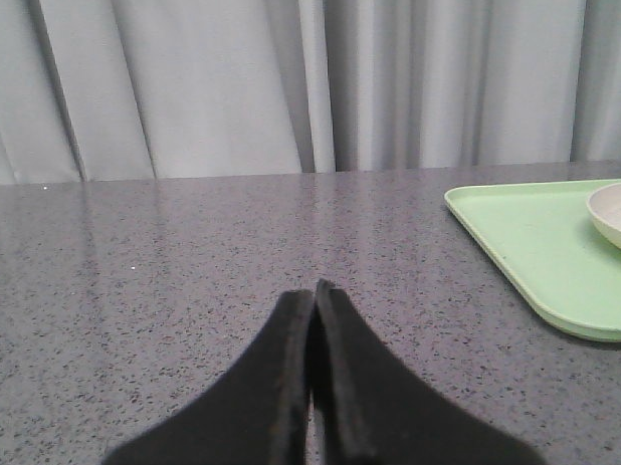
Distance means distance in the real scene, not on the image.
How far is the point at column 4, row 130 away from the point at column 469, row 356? ~62.0 cm.
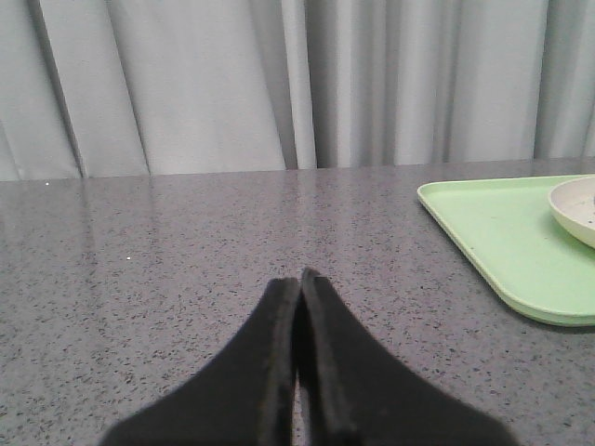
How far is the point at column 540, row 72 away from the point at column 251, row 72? ~39.0 cm.
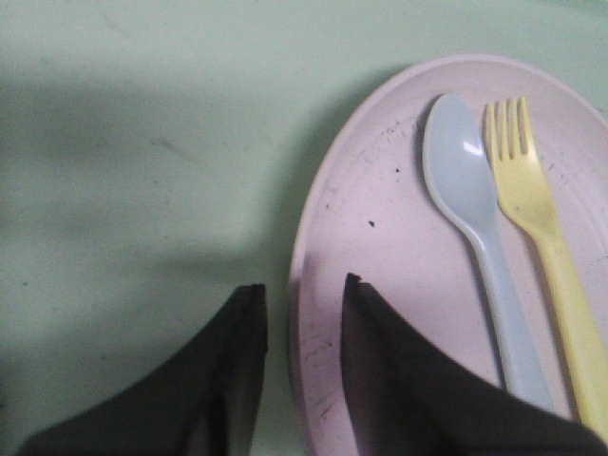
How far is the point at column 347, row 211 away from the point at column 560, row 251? ~10.1 cm.
